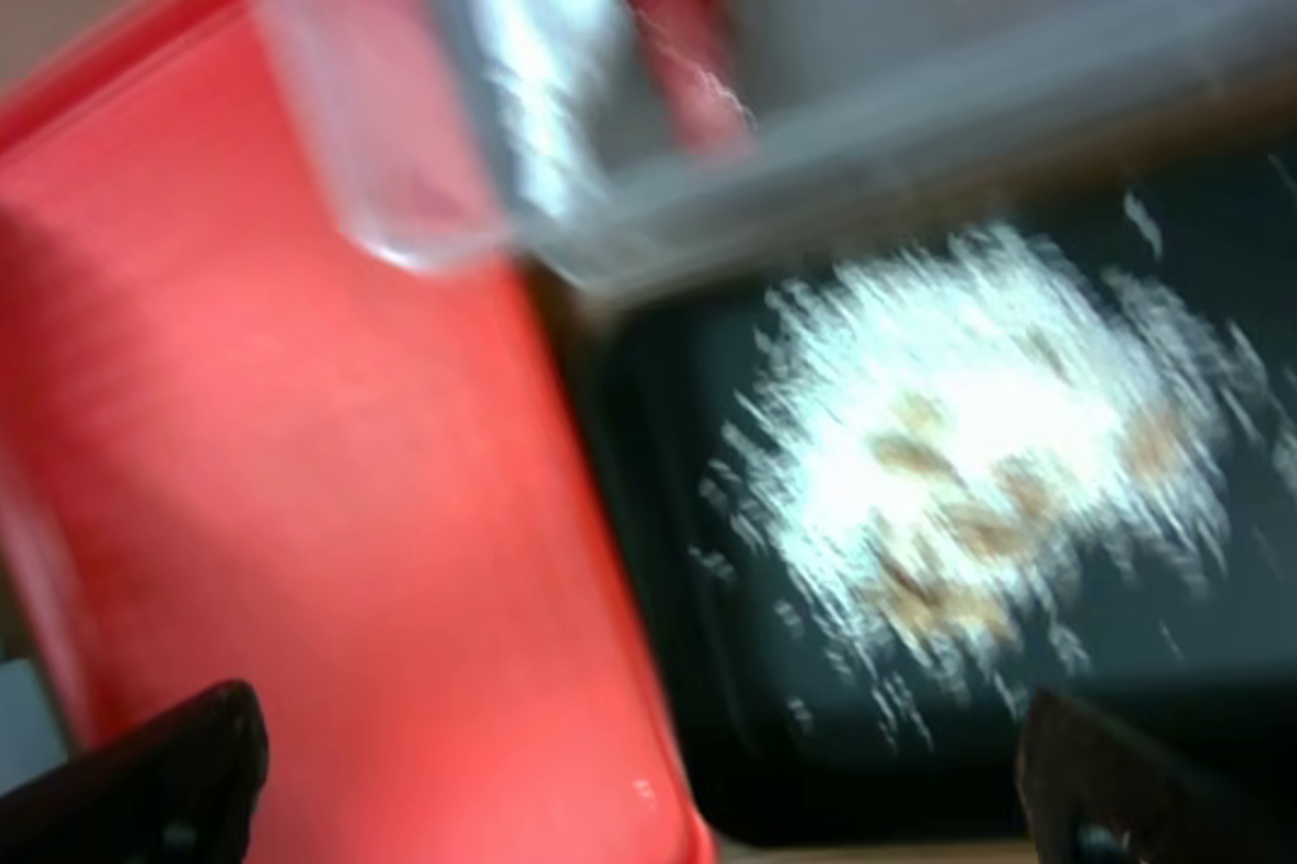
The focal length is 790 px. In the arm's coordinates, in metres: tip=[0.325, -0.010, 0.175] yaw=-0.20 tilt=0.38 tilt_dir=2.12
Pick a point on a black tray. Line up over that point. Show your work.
Black tray: at (1286, 698)
Where the gripper would land: (784, 461)
Error right in the image ≈ 0.154 m
Error up in the image ≈ -0.065 m
Image right, in the arm's axes = (cos(yaw), sin(yaw)) = (cos(-0.20), sin(-0.20)) = (0.980, -0.199)
Image up, in the arm's axes = (-sin(yaw), cos(yaw)) = (0.199, 0.980)
Move = error right × image right + error up × image up = 0.154 × (0.980, -0.199) + (-0.065) × (0.199, 0.980) = (0.138, -0.094) m
New position = tip + move = (0.325, -0.010) + (0.138, -0.094) = (0.463, -0.104) m
Distance to move = √(0.138² + (-0.094)²) = 0.167 m
Lined up to begin with (within 0.02 m)? 0.167 ≥ 0.02, so no
